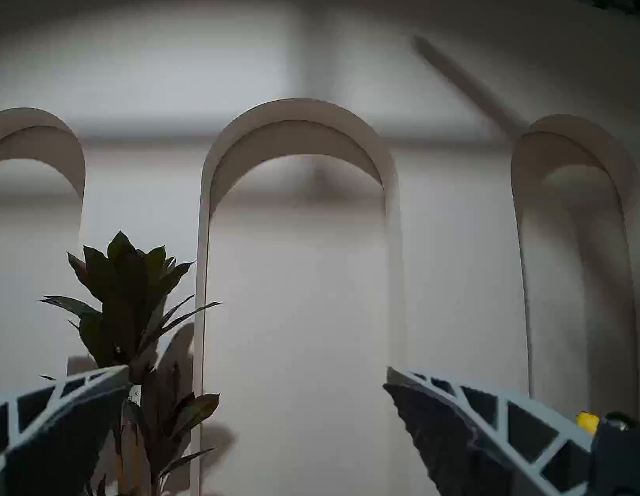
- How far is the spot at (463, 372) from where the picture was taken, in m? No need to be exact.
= 1.5
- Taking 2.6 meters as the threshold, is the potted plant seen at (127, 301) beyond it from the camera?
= No.
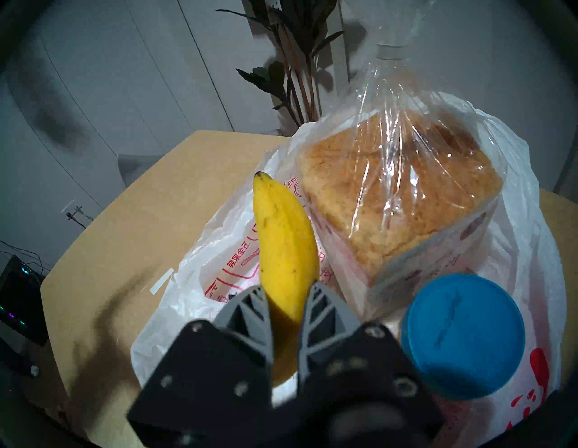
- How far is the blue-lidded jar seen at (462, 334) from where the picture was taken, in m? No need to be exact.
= 0.1
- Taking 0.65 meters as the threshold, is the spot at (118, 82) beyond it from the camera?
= Yes.
